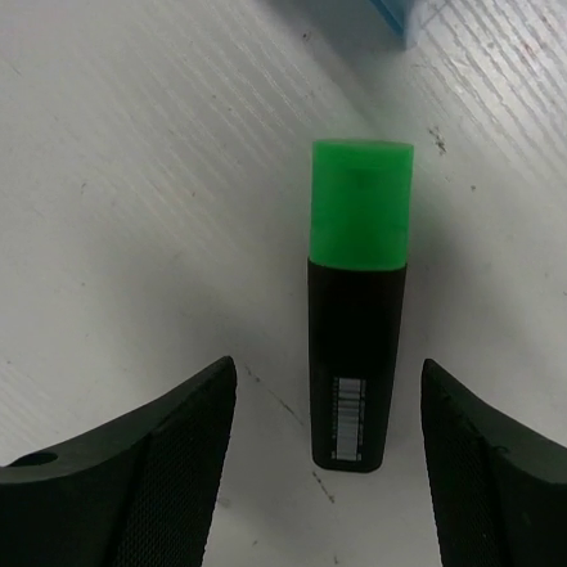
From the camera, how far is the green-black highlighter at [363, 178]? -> 5.0 in
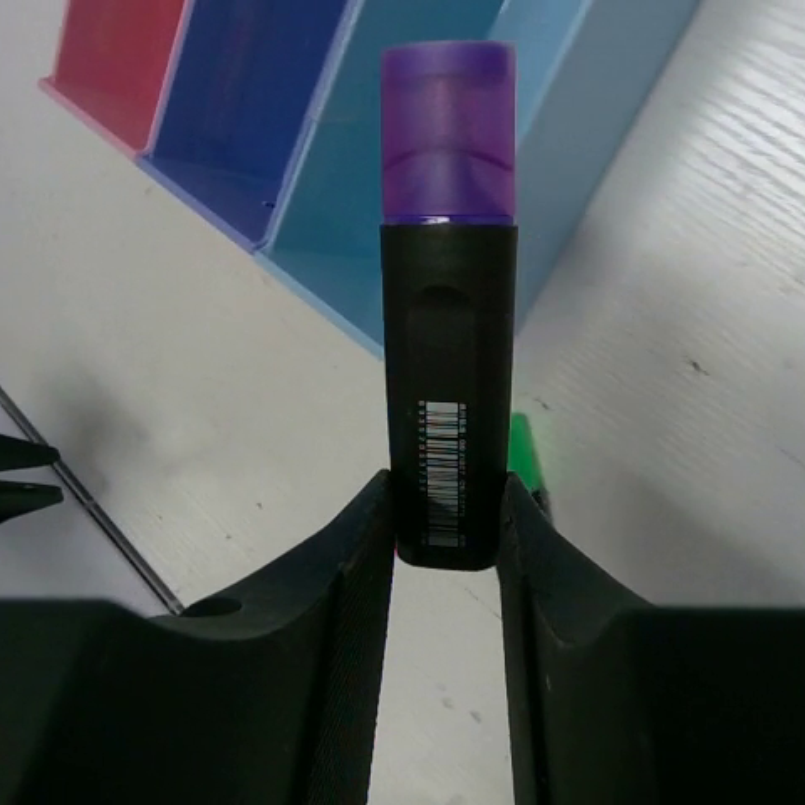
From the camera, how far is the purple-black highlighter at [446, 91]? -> 4.6 in
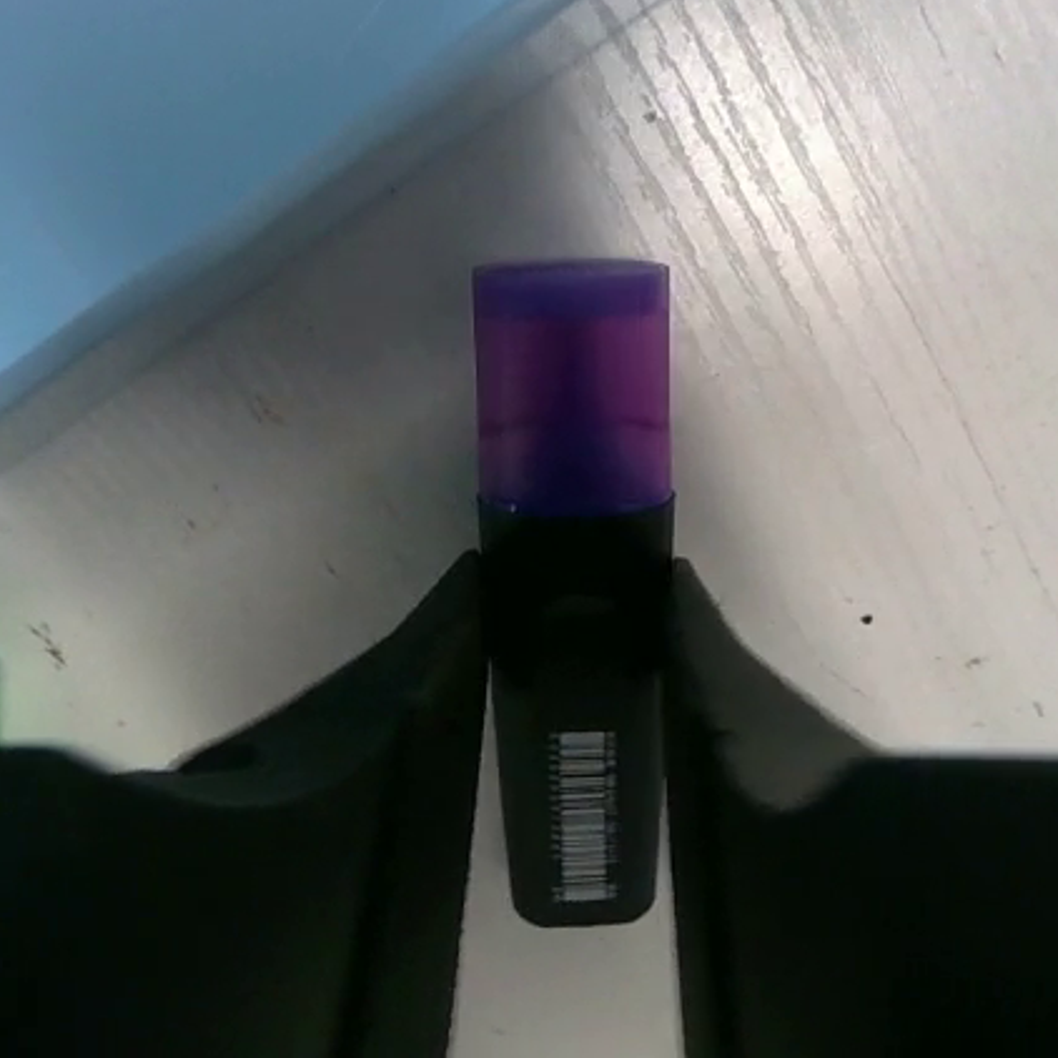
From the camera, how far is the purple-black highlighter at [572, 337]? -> 4.6 in
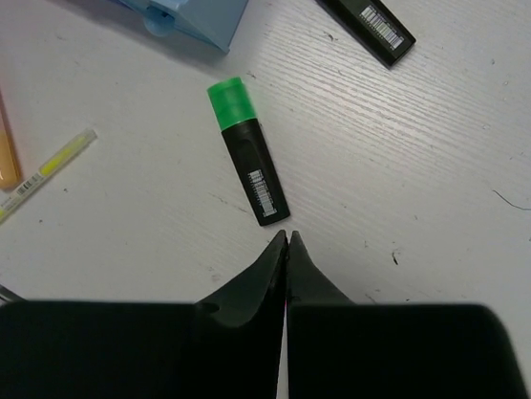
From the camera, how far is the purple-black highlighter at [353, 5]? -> 9.6 in
